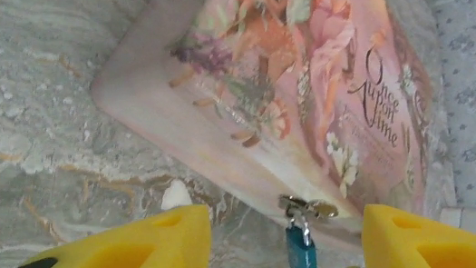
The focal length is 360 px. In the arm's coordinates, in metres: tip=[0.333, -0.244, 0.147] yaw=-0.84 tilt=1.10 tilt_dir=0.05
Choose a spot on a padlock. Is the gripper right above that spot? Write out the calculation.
Padlock: pixel (303, 254)
Where the gripper would land: (77, 215)
Offset right in the picture ≈ 0.098 m
Offset up in the picture ≈ -0.021 m
Picture right, in the arm's axes = (cos(yaw), sin(yaw)) = (cos(-0.84), sin(-0.84)) = (0.667, -0.745)
Picture up, in the arm's axes = (-sin(yaw), cos(yaw)) = (0.745, 0.667)
Move = offset right × picture right + offset up × picture up = 0.098 × (0.667, -0.745) + (-0.021) × (0.745, 0.667) = (0.050, -0.087) m
Goal = tip + move = (0.333, -0.244) + (0.050, -0.087) = (0.383, -0.331) m
Distance to move = √(0.050² + (-0.087)²) = 0.100 m
Lined up (within 0.02 m)? 0.100 ≥ 0.02, so no
